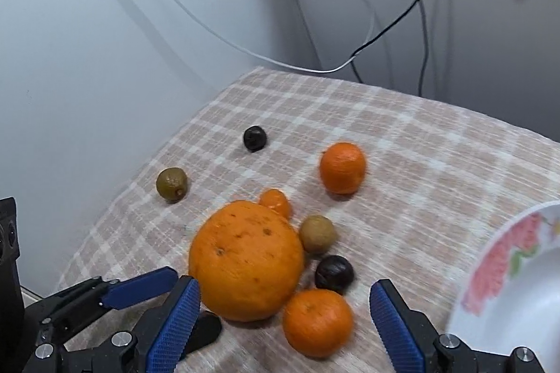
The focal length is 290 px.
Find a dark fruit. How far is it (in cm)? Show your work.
Location: (333, 272)
Opposite edges: (315, 268), (354, 279)
Apparent size = √((354 - 315)² + (279 - 268)²) = 41 px
Physical size ≈ 2.4 cm
Distance = focal length × physical size / apparent size = 290 × 2.4 / 41 = 17.0 cm
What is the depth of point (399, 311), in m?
0.089
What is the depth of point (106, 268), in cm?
25.4
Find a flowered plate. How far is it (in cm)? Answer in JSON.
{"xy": [514, 286], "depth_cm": 11.6}
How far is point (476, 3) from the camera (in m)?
0.225
